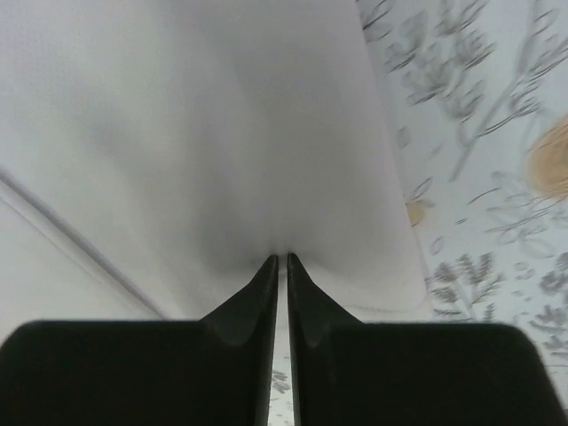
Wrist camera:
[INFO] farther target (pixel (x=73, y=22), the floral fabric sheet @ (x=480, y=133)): The floral fabric sheet @ (x=480, y=133)
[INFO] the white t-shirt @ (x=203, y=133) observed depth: 0.118 metres
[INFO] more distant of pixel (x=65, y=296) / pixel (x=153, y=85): Pixel (x=65, y=296)
